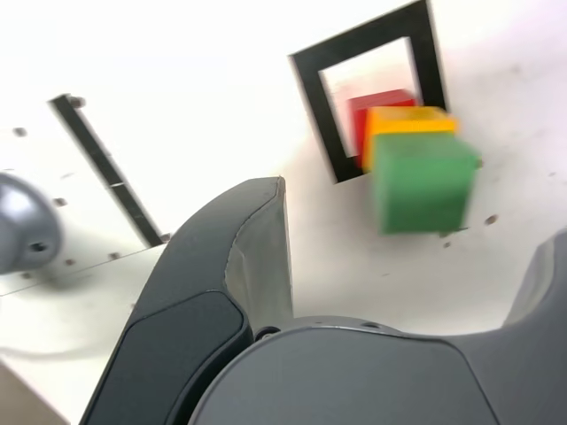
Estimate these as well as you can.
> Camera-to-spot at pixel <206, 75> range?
25.6 cm
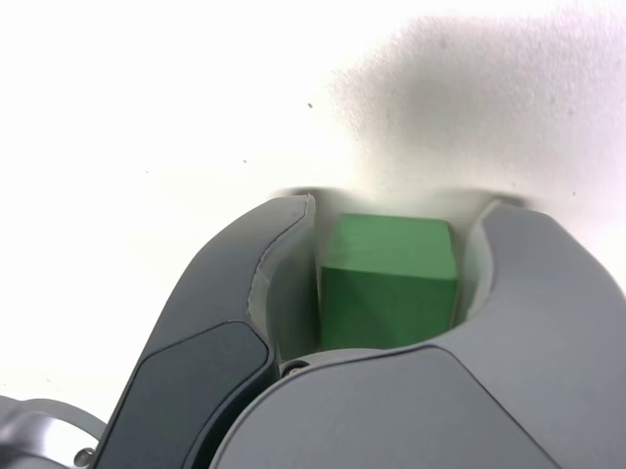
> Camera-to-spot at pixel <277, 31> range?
12.3 cm
